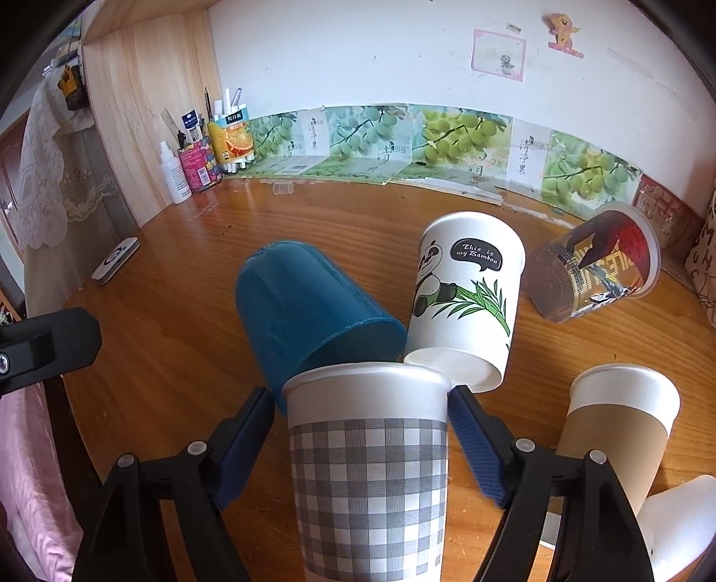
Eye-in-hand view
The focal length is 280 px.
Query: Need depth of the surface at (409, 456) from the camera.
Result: That's 78 mm.
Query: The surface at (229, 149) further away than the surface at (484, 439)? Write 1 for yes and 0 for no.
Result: 1
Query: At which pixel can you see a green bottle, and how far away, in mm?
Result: I can't spot any green bottle.
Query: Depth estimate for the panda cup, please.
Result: Maybe 120 mm.
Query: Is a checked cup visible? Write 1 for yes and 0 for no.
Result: 1
